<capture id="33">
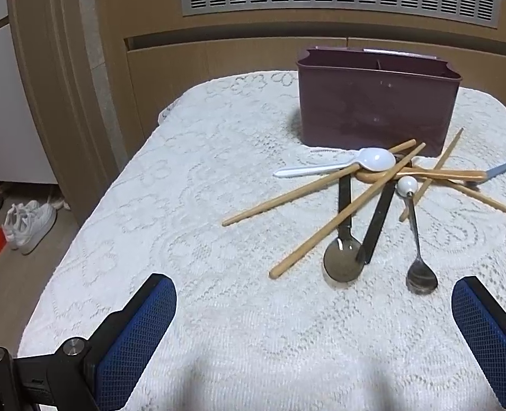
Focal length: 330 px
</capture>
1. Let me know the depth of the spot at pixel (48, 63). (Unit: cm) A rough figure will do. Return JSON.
{"answer_cm": 49}
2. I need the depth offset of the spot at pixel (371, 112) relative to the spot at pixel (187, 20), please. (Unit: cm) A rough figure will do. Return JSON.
{"answer_cm": -19}
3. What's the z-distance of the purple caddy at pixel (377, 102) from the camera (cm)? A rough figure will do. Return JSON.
{"answer_cm": 32}
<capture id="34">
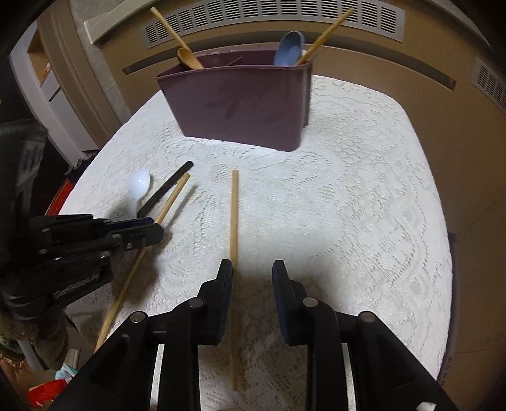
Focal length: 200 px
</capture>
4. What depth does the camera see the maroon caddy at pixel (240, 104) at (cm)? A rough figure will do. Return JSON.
{"answer_cm": 18}
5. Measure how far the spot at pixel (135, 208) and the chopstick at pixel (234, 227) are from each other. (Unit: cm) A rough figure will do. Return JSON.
{"answer_cm": 13}
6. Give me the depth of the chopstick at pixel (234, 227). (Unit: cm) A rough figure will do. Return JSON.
{"answer_cm": 17}
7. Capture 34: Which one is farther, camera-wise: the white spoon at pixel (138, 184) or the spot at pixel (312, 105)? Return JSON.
{"answer": "spot at pixel (312, 105)"}
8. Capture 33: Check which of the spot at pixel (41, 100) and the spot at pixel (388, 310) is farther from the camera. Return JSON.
{"answer": "spot at pixel (41, 100)"}
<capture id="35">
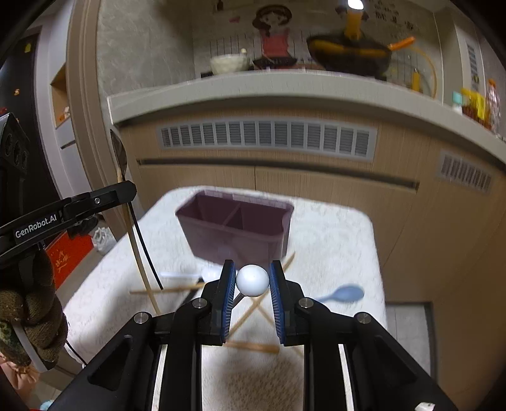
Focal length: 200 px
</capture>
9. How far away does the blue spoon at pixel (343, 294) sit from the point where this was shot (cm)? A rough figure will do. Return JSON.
{"answer_cm": 27}
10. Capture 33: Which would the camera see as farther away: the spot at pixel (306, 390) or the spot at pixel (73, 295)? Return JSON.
{"answer": "spot at pixel (73, 295)"}
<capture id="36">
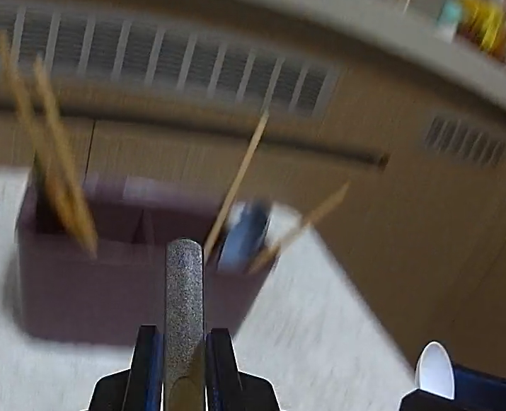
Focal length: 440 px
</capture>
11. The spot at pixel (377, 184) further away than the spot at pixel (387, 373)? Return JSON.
{"answer": true}
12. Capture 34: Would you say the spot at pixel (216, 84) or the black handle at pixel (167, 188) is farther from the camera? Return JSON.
{"answer": "black handle at pixel (167, 188)"}
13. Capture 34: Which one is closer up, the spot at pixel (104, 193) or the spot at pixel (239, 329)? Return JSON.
{"answer": "spot at pixel (239, 329)"}
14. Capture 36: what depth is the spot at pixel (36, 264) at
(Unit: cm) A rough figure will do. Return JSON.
{"answer_cm": 26}
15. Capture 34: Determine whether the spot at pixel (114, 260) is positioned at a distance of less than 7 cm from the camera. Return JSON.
{"answer": false}
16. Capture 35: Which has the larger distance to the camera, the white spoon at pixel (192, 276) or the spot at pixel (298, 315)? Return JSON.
{"answer": "white spoon at pixel (192, 276)"}
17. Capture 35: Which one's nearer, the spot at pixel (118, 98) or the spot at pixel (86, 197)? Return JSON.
{"answer": "spot at pixel (86, 197)"}
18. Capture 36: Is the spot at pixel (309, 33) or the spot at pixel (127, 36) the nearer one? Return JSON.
{"answer": "spot at pixel (127, 36)"}
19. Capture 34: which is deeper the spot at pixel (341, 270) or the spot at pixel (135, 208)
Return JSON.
{"answer": "spot at pixel (135, 208)"}
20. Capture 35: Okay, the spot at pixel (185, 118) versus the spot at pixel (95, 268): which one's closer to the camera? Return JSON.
{"answer": "spot at pixel (95, 268)"}
